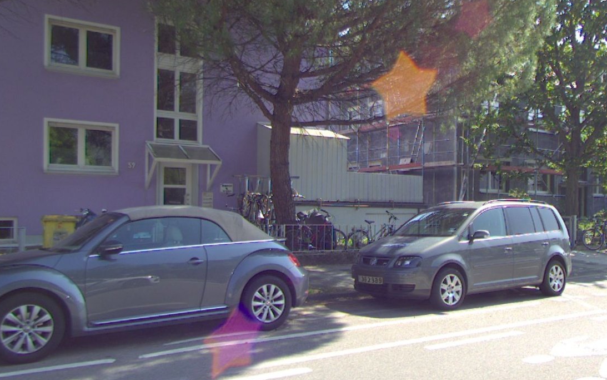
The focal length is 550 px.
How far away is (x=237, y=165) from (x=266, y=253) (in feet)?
38.1

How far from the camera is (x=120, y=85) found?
1645 centimetres

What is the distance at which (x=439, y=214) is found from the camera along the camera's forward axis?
1013 centimetres

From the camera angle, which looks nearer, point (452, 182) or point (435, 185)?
point (452, 182)

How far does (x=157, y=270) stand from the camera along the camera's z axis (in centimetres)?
602

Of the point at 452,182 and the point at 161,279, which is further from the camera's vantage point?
the point at 452,182

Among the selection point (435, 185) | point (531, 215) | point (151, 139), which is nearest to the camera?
point (531, 215)

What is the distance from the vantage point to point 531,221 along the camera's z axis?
9.52 meters

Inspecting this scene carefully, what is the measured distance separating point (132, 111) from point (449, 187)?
13030 millimetres

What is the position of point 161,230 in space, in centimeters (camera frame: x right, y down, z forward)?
(-167, 46, 662)

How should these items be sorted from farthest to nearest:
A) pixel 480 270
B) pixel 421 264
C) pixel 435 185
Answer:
pixel 435 185 → pixel 480 270 → pixel 421 264

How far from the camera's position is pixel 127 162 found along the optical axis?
16530mm

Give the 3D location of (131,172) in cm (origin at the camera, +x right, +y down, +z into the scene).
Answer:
(-505, -50, 1659)

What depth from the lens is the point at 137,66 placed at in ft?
54.8

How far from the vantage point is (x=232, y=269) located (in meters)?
6.42

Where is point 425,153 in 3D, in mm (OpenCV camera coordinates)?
(5509, -1576, 24371)

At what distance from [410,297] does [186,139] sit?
10830 millimetres

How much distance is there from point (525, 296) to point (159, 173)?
39.6 ft

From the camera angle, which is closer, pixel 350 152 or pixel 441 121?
pixel 441 121

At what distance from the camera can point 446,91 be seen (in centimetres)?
1202

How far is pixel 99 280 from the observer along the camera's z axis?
18.8ft

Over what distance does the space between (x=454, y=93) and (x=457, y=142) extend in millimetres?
8732

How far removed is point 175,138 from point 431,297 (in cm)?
1129
